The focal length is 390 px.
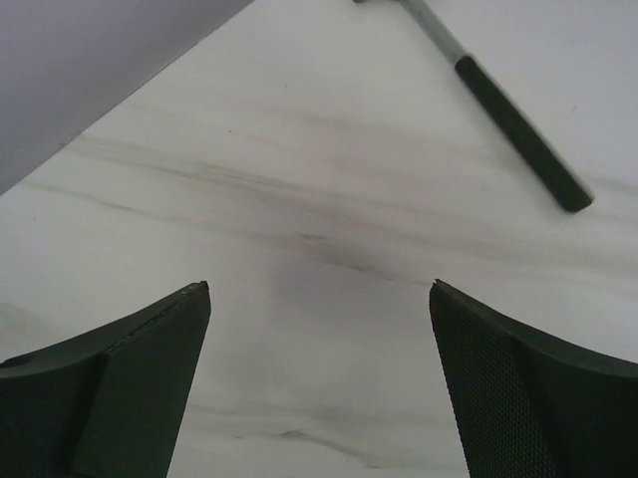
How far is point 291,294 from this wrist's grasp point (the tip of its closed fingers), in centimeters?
7.8

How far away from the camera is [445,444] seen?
200mm

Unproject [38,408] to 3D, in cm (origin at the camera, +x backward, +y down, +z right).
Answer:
(-6.3, 2.7, -4.6)

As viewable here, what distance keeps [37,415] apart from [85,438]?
16 mm

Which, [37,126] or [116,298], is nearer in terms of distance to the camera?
[116,298]

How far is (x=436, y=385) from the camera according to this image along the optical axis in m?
0.211

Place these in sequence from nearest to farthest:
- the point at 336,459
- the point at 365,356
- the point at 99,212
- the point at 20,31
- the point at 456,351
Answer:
the point at 456,351
the point at 336,459
the point at 365,356
the point at 99,212
the point at 20,31

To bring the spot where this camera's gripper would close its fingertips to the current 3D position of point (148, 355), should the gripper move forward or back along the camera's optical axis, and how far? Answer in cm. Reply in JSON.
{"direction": "back", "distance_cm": 4.9}

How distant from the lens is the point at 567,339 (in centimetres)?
22.6

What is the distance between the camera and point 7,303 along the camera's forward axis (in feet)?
0.697

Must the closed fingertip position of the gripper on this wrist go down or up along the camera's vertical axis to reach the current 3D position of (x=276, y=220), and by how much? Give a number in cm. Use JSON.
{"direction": "up", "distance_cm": 3.0}

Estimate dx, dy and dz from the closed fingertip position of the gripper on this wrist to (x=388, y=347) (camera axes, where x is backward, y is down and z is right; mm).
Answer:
(-68, 42, 45)

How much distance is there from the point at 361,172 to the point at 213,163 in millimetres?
97

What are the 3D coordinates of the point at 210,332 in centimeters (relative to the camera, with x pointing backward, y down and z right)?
(-21.4, 5.0, -6.0)

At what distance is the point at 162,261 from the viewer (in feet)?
0.746

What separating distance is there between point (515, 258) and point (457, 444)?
117 mm

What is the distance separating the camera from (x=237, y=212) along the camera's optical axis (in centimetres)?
24.3

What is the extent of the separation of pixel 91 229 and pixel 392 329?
187 mm

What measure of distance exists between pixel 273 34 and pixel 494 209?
0.697 feet

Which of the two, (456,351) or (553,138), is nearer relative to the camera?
(456,351)

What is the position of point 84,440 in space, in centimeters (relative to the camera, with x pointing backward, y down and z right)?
(-7.4, 3.9, -4.5)

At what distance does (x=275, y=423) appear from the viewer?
199mm

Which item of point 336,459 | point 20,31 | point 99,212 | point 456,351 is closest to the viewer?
point 456,351

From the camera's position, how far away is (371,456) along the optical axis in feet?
0.641

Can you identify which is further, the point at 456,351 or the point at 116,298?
the point at 116,298

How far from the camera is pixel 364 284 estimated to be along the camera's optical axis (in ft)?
0.758

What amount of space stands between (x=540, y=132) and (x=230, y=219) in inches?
9.06
